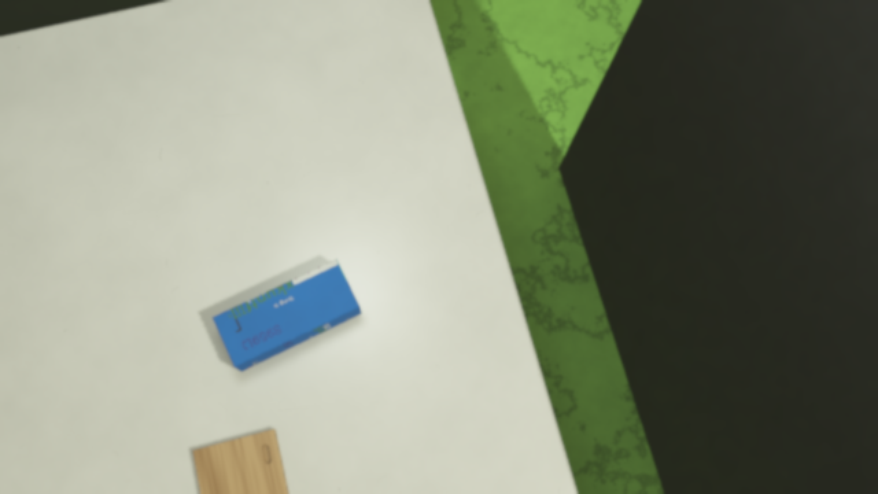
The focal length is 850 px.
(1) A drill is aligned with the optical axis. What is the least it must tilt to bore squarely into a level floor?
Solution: About 15°
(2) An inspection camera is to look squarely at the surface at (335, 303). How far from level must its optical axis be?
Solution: About 90°
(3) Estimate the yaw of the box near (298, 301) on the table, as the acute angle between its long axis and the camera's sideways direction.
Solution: About 27°
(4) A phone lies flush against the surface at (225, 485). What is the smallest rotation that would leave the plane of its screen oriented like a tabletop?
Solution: About 0°
